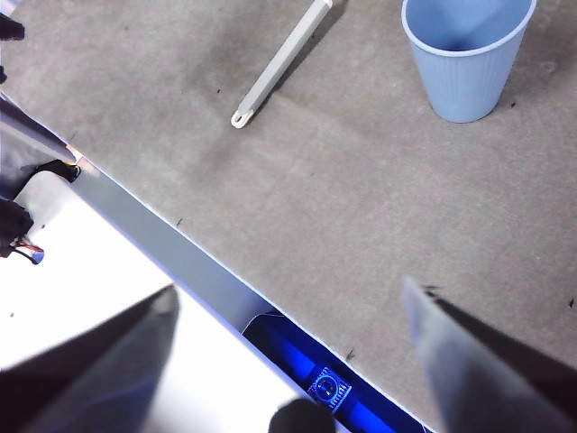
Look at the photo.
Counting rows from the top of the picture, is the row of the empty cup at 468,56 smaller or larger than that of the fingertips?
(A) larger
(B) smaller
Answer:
(B) smaller
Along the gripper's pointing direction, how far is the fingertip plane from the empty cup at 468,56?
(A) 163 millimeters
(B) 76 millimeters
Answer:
(A) 163 millimeters
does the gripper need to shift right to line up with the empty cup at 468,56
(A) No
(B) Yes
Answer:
(B) Yes
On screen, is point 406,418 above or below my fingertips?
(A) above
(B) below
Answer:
(B) below
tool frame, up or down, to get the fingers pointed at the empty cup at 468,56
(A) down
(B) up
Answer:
(B) up
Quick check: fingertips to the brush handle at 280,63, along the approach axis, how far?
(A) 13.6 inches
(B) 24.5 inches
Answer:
(A) 13.6 inches
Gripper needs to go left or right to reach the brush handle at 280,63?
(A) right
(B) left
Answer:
(B) left
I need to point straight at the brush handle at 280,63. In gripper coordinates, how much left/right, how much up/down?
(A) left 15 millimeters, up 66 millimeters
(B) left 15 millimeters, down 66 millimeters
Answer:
(A) left 15 millimeters, up 66 millimeters
